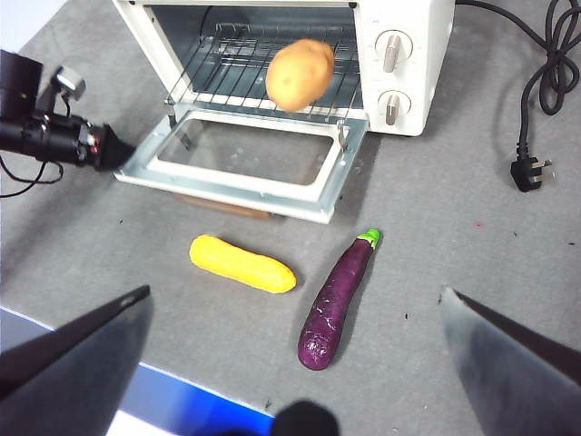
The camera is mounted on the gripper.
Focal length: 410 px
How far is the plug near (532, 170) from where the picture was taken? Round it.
44 centimeters

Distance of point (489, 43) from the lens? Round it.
59 centimeters

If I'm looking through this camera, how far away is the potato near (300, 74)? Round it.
44 centimeters

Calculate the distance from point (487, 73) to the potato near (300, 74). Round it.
29 centimeters

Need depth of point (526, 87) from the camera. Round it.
50 centimeters

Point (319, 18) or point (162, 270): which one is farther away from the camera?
Point (319, 18)

